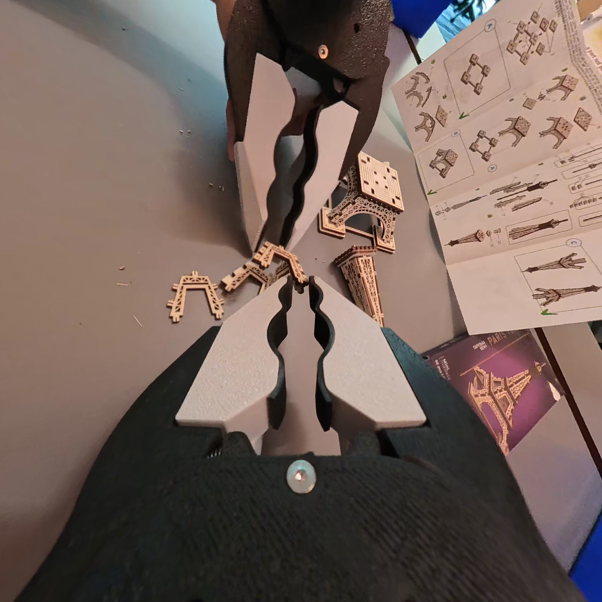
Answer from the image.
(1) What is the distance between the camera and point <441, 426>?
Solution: 6.2 centimetres
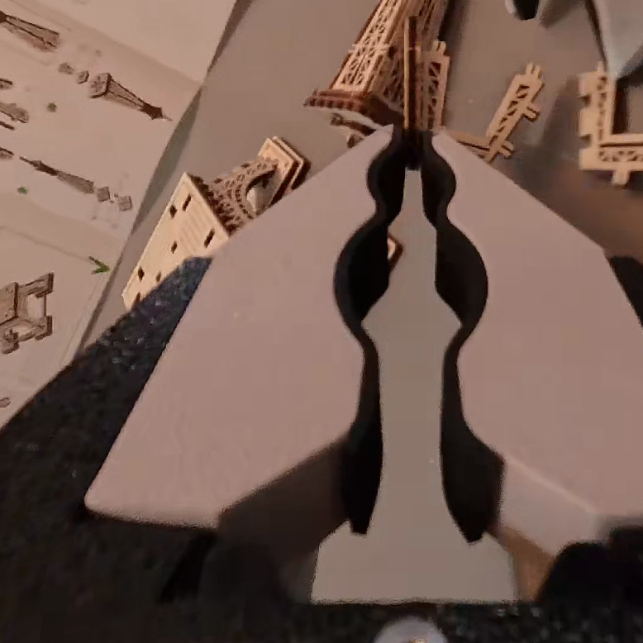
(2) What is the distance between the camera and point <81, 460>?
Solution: 7.7 centimetres
